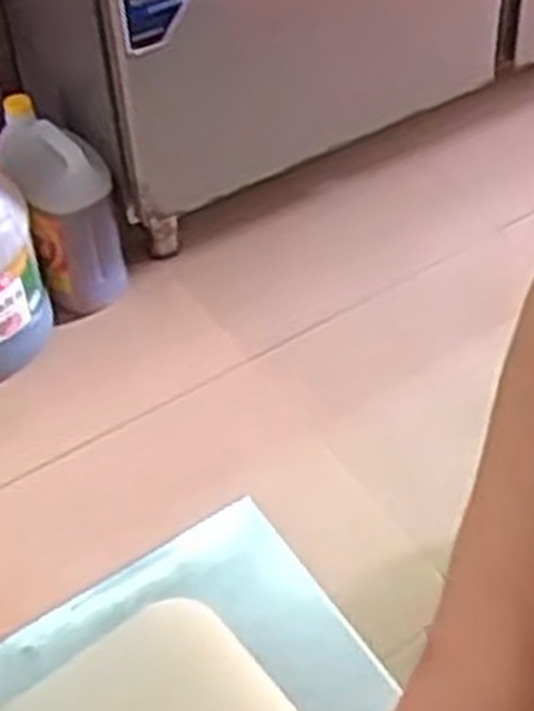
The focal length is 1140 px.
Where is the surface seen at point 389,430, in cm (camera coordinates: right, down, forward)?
(17.7, 10.8, 165.9)

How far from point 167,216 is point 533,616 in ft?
4.672

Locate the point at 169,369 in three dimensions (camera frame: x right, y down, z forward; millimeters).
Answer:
(-141, 18, 1689)

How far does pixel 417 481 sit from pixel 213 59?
2.148ft

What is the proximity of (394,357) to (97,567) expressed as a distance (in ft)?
1.721

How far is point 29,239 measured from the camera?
1585 millimetres

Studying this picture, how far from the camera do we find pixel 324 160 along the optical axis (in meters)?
1.818

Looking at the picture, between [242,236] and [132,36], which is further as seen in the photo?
[242,236]

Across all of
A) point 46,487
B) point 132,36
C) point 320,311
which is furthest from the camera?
point 320,311

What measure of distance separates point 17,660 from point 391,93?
56.95 inches

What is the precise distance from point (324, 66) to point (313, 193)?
21.4cm

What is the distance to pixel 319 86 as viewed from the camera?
5.711ft

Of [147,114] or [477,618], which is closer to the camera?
[477,618]

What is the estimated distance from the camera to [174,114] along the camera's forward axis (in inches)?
62.71

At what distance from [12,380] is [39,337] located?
75 mm

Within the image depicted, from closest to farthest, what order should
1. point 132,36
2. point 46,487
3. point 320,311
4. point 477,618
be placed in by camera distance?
1. point 477,618
2. point 132,36
3. point 46,487
4. point 320,311

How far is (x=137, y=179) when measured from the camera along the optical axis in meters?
1.610

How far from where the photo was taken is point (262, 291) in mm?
1762

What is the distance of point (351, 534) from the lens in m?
1.526

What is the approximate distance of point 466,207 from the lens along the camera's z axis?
1.841m

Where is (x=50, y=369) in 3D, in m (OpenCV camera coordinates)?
(-0.305, 0.017, 1.665)

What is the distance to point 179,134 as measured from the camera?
161.8cm

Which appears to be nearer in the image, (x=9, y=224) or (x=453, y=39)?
(x=9, y=224)
